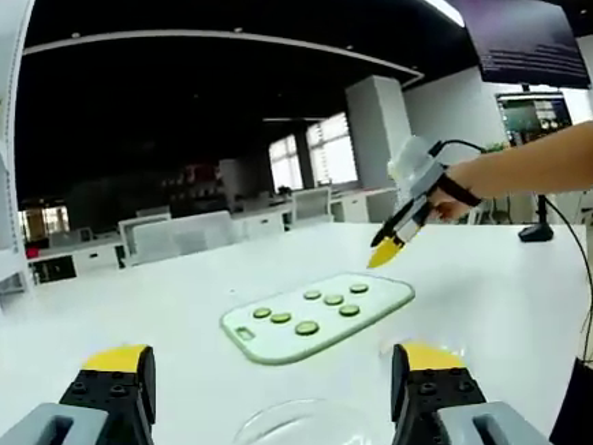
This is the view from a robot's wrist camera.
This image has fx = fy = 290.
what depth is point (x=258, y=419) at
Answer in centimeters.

21.3 cm

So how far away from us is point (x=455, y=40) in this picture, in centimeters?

327.0 cm

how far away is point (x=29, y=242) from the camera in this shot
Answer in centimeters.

258.3 cm

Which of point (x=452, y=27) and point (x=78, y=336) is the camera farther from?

point (x=452, y=27)

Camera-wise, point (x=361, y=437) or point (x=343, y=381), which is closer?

point (x=361, y=437)

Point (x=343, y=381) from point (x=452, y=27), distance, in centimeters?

452.4 cm

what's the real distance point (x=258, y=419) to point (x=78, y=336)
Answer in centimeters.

38.9 cm

